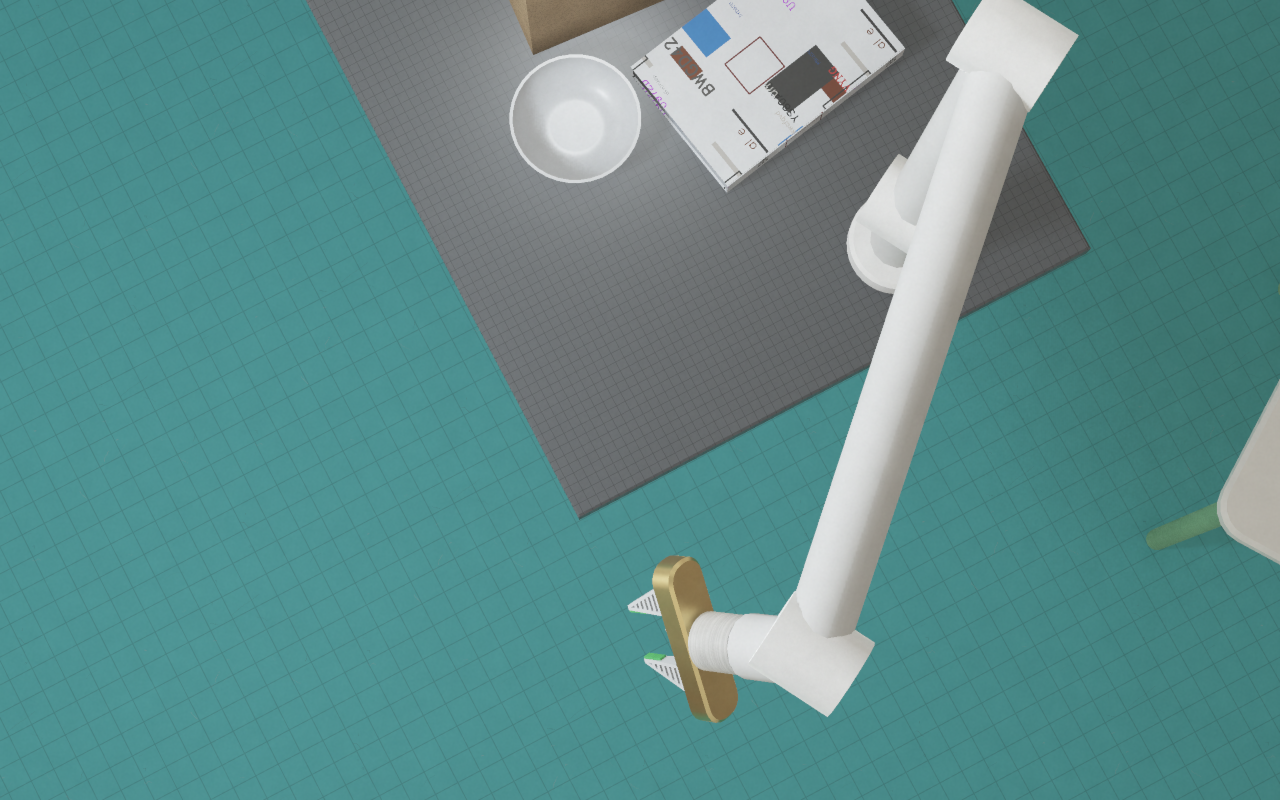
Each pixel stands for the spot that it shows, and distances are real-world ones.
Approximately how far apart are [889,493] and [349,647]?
141.5cm

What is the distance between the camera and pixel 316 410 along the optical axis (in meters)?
3.508

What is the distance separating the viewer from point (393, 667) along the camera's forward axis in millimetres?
3464

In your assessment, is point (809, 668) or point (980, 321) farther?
point (980, 321)

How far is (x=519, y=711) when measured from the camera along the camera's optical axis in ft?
11.343

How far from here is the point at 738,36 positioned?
260.3 centimetres

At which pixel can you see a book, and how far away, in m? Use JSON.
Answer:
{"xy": [762, 75], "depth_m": 2.598}

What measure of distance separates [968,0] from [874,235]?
114.3 centimetres

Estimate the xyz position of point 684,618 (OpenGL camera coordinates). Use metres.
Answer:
(0.039, -0.190, -2.310)

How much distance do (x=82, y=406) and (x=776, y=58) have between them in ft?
4.270

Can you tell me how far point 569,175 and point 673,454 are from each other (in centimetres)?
29.1

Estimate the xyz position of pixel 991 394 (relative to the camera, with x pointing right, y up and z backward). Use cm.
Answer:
(46.4, 0.7, -351.5)

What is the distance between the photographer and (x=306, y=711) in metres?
3.456

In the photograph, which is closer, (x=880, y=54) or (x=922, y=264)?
(x=922, y=264)

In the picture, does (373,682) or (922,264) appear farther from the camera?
(373,682)

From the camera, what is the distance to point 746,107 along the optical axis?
259.4cm

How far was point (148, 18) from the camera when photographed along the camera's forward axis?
11.737 feet

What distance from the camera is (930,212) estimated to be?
217.5cm
